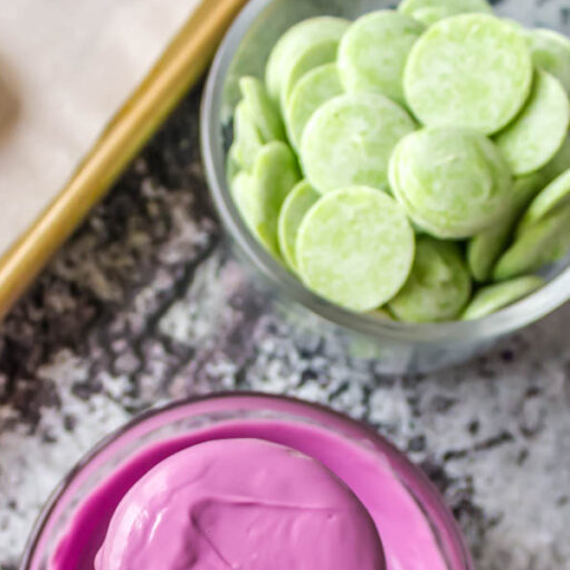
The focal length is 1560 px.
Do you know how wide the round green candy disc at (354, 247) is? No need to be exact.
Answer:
3 centimeters
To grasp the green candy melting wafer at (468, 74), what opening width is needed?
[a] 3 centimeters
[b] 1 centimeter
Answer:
a
